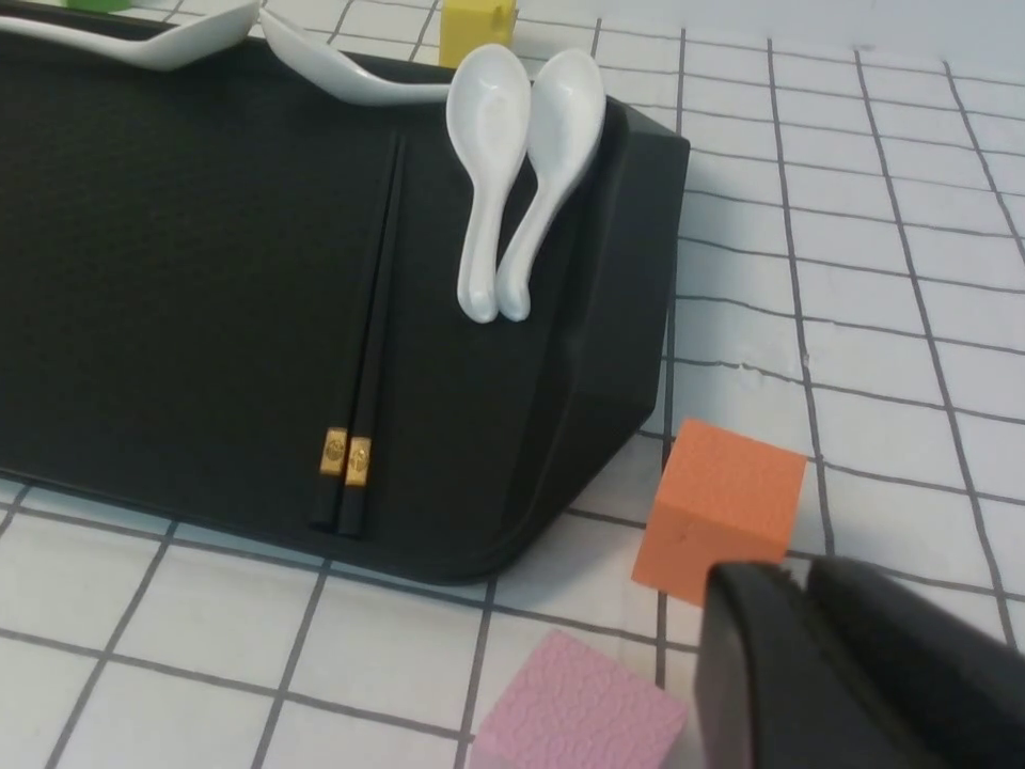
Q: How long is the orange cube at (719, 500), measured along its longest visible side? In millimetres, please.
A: roughly 49 mm
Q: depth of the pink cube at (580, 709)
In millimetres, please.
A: roughly 211 mm
